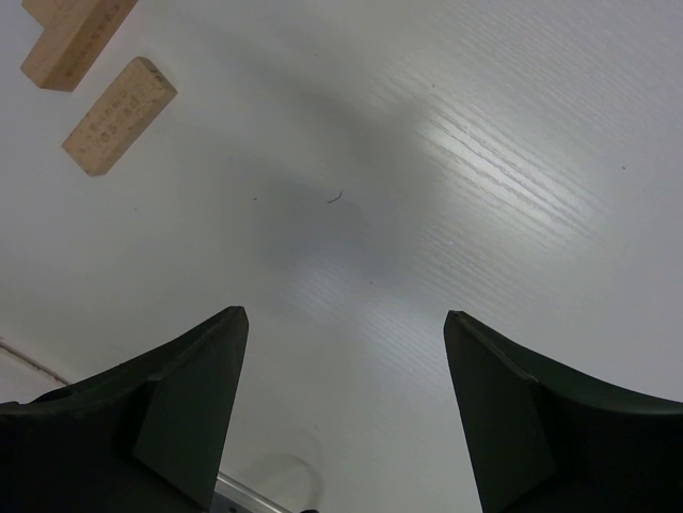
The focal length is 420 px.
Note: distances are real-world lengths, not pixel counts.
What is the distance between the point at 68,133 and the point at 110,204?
0.162 ft

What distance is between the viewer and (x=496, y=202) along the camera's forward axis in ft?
0.80

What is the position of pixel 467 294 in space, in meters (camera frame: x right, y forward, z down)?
(0.074, 0.262, 0.020)

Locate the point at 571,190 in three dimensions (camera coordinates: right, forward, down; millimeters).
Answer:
(126, 236, -40)

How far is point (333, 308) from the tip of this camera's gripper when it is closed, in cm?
12.7

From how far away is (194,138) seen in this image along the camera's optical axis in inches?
9.96

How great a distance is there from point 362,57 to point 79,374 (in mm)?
305

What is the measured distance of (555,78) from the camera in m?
0.22

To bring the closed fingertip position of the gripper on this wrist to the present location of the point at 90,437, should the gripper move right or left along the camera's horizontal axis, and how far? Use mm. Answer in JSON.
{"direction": "left", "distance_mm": 35}

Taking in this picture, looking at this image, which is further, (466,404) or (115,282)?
(115,282)

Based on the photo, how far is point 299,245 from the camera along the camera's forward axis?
0.27m

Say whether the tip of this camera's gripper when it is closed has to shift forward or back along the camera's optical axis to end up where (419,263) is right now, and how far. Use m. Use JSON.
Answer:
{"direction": "forward", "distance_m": 0.111}

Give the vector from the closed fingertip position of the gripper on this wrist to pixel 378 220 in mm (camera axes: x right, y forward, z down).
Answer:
(20, 106, -46)

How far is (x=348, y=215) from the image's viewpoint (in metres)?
0.26

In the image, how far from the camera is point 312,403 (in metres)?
0.30

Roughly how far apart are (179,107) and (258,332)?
5.95 inches

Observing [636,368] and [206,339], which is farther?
[636,368]

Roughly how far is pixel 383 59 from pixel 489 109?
64mm

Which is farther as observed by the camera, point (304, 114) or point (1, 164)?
point (1, 164)

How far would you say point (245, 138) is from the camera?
0.819 feet

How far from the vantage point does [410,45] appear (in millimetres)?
224

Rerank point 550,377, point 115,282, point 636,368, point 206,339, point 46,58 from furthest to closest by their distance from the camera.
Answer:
1. point 115,282
2. point 636,368
3. point 46,58
4. point 206,339
5. point 550,377

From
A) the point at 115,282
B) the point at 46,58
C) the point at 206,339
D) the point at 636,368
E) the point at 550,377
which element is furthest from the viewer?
the point at 115,282

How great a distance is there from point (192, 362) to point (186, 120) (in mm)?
195

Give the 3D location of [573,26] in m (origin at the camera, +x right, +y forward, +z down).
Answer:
(0.115, 0.212, -0.120)

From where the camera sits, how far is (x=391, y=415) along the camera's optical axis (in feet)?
0.97

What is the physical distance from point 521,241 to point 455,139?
72mm
